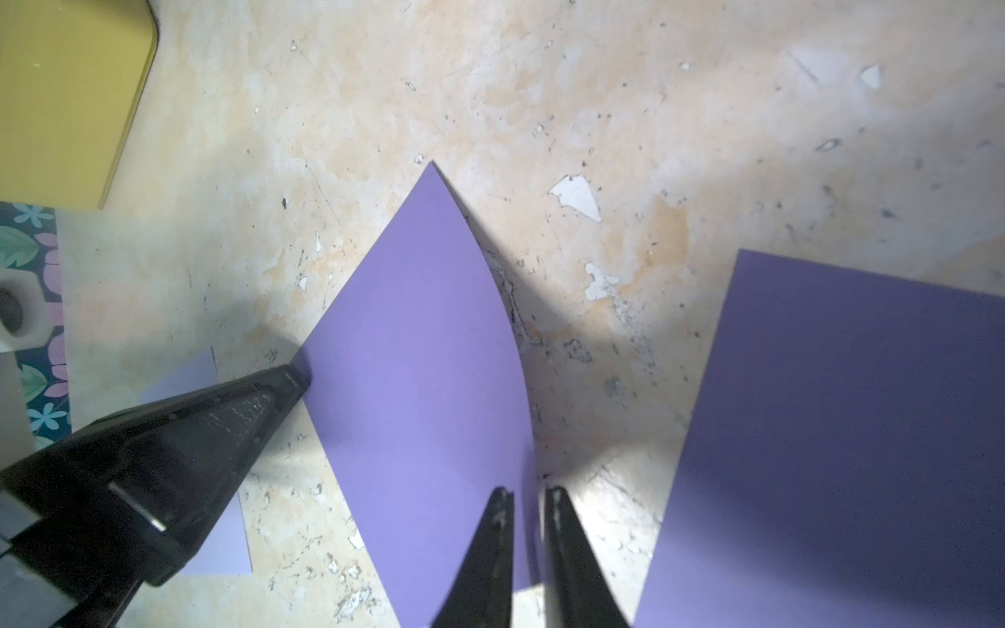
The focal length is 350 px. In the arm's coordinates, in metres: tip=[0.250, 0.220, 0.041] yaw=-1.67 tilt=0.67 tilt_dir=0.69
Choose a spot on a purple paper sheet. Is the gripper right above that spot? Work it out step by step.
Purple paper sheet: pixel (835, 517)
Spot straight below the gripper: (566, 458)
Error right in the image ~ 0.073 m
Error up in the image ~ 0.000 m
Image right, in the arm's axes = (cos(yaw), sin(yaw)) = (cos(-1.67), sin(-1.67)) = (-0.099, -0.995)
Image up, in the arm's axes = (-sin(yaw), cos(yaw)) = (0.995, -0.099)
Move = error right * image right + error up * image up = 0.073 * (-0.099, -0.995) + 0.000 * (0.995, -0.099) = (-0.007, -0.073) m
Target = tip + move = (0.250, 0.220) + (-0.007, -0.073) = (0.243, 0.147) m
Length of the move = sqrt((-0.007)**2 + (-0.073)**2) = 0.073 m
Lined up (within 0.02 m)? 0.073 >= 0.02, so no
